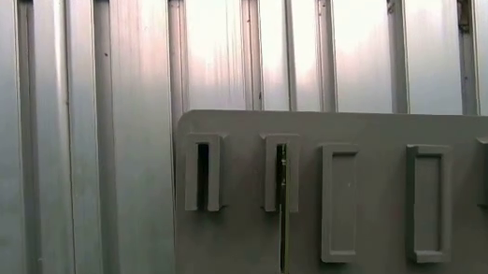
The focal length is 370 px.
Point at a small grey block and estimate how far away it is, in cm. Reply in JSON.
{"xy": [429, 208], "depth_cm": 18.4}
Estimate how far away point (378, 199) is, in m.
0.191
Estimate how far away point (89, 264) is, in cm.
19.5
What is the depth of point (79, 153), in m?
0.196
